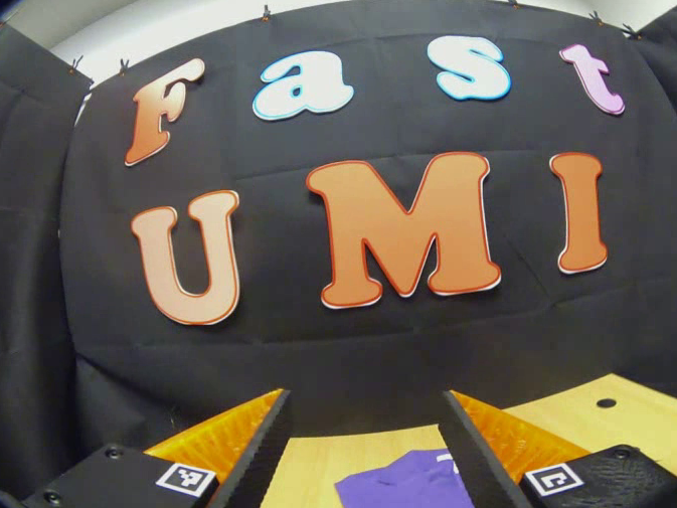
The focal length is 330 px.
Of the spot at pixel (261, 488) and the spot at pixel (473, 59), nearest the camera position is the spot at pixel (261, 488).
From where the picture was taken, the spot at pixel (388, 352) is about 0.670 m away.
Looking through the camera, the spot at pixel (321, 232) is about 0.664 m away.
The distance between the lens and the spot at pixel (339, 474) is 0.540 m.
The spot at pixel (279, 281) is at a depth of 0.675 m.
